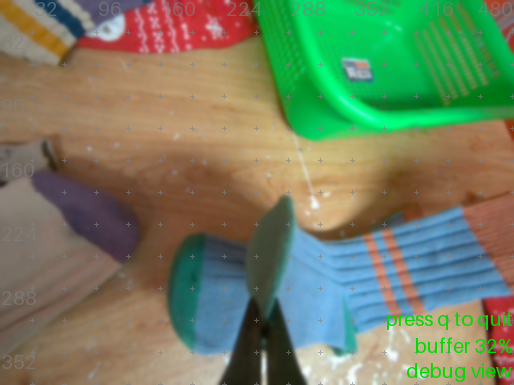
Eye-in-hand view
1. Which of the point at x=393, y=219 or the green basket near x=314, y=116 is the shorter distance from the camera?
green basket near x=314, y=116
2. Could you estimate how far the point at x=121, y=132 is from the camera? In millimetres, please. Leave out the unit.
180
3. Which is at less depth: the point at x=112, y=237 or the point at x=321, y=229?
point at x=112, y=237
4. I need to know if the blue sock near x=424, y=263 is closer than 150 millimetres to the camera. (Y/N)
N
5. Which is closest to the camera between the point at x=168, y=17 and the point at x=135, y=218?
point at x=135, y=218
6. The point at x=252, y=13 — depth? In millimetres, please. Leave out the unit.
252
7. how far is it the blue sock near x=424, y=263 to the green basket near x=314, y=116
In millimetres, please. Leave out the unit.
166
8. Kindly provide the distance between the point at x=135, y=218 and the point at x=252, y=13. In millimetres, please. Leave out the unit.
251
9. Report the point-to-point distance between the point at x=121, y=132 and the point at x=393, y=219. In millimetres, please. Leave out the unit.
293
